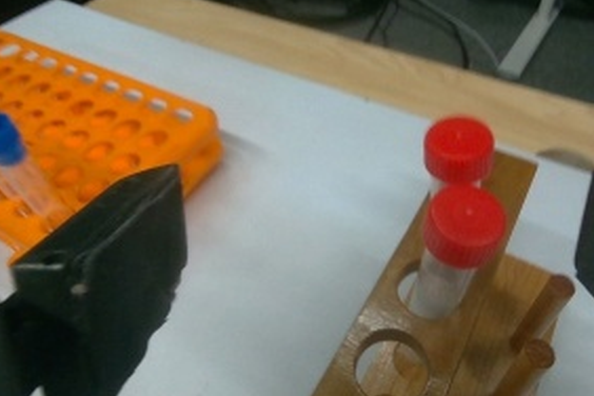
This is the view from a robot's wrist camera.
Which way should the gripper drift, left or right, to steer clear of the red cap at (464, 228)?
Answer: Left.
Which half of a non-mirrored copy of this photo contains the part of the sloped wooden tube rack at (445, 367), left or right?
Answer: Right.
